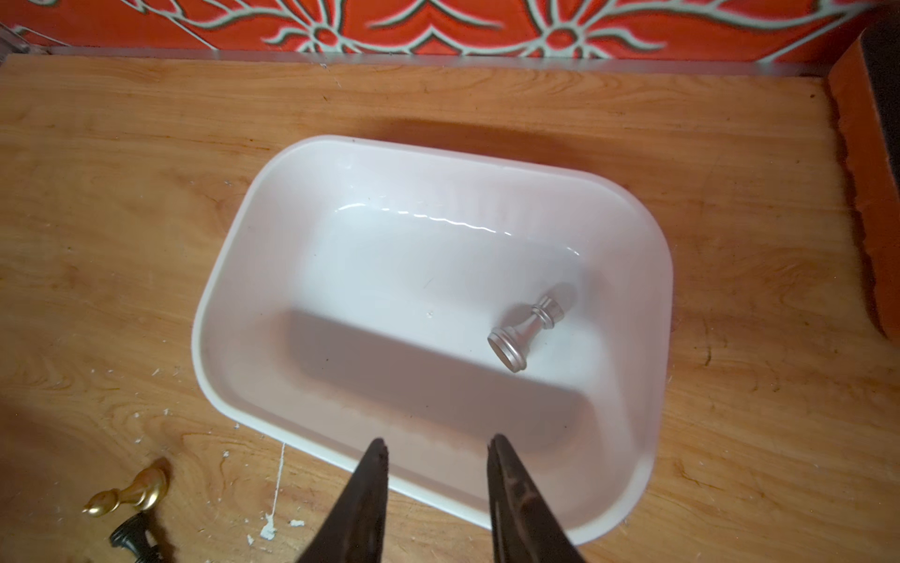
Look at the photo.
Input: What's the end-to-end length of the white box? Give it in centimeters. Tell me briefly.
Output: I'd say 24.9 cm.
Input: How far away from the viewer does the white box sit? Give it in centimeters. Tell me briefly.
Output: 21.5 cm from the camera.
